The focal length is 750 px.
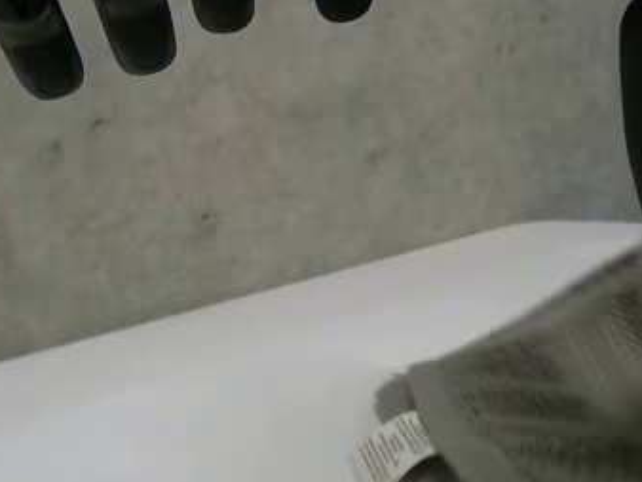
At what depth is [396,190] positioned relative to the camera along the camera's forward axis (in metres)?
0.792

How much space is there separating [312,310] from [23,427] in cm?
25.3

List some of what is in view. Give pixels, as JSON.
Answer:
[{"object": "label", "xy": [394, 454]}]

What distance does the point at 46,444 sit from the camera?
0.368 meters

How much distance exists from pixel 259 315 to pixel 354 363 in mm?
163

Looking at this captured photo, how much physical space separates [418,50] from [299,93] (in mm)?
166

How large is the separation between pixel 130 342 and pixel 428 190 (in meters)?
0.389

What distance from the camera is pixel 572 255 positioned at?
68.5 cm

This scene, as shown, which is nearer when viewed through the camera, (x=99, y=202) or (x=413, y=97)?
(x=99, y=202)

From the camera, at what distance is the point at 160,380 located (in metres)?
0.452

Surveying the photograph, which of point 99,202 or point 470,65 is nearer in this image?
point 99,202

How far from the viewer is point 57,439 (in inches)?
14.75

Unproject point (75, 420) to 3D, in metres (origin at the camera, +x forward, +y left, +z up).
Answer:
(0.397, 0.130, -0.095)

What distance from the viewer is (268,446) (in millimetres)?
337

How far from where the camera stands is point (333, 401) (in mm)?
386

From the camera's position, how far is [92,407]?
41.4 centimetres

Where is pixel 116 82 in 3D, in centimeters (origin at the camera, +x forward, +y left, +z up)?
(61.3, 16.1, 12.5)

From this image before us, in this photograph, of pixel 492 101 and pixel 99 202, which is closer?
pixel 99 202
